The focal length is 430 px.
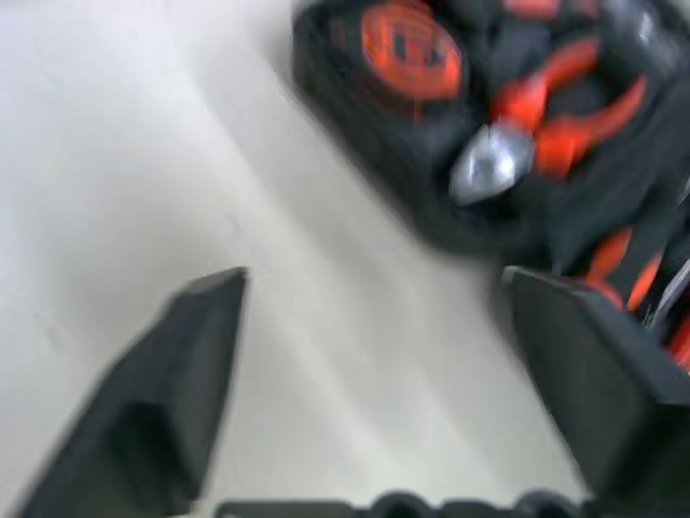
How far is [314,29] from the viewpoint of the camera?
0.171 m

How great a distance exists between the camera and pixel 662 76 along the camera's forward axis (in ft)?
0.694

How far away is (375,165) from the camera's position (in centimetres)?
16.7

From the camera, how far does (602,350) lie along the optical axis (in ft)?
0.223

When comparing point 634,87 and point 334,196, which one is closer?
point 334,196

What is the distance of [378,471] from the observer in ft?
0.432

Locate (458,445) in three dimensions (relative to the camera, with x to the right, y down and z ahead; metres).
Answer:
(0.038, 0.061, 0.141)

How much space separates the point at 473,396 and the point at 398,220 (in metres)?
0.070

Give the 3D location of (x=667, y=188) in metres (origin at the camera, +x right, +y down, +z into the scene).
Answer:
(0.147, -0.033, 0.192)

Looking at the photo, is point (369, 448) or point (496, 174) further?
point (496, 174)

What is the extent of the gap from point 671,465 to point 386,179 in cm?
12.5

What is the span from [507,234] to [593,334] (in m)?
0.093

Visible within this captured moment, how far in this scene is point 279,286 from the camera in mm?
146

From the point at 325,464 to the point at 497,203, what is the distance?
0.370 ft

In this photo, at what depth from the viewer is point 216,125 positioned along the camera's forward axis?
0.163 meters

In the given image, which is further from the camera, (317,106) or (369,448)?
(317,106)

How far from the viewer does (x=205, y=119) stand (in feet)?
0.535

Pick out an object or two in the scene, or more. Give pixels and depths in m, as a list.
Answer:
- tape measure [409, 42]: 0.183 m
